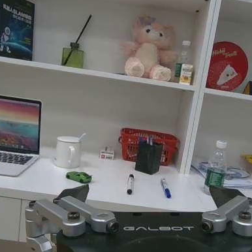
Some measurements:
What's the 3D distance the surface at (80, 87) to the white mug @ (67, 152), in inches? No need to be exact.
11
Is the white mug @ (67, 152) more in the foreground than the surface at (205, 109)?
Yes.
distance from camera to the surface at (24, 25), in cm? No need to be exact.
77
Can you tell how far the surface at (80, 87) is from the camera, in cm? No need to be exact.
83
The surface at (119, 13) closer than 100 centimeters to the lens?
Yes.
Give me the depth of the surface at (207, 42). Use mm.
647
